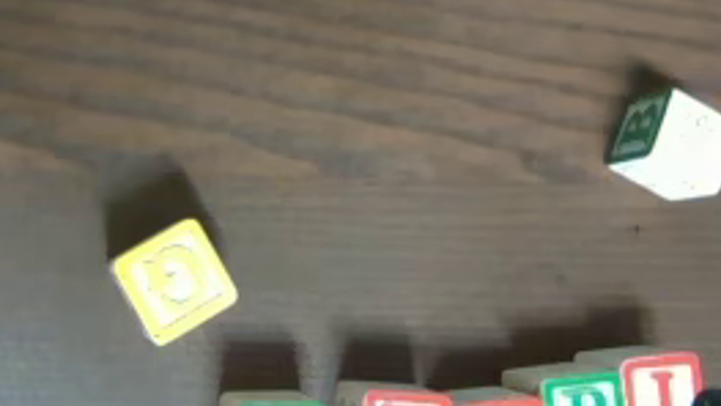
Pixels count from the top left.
The spot at pixel [651, 234] — depth in metres? Tell me briefly. Answer: 0.368 metres from the camera.
From where this photo was taken, how far away is the spot at pixel [119, 305] in metres? Tell me briefly. Answer: Maybe 0.299 metres.
Check whether the distance from the camera to the spot at pixel [39, 6] is below 0.12 metres. Answer yes or no. Answer: No
Find the depth of the spot at pixel [481, 207]. In metres, please. Tell me briefly. Answer: 0.345 metres.
How far is the spot at pixel [319, 20] from where the picture was taken in metres? Tell me briefly. Answer: Depth: 0.330 metres.
Work out how far the spot at pixel [89, 303] is from the camera's viewpoint. In metres, please. Tell me briefly. Answer: 0.296 metres, roughly.
Work out how far the spot at pixel [4, 58] is from the camera's viewpoint. In metres, please. Answer in a sentence. Answer: Its depth is about 0.292 metres.
How far from the spot at pixel [651, 234] is the spot at pixel [4, 58] in metres? Answer in a sentence. Answer: The distance is about 0.254 metres.
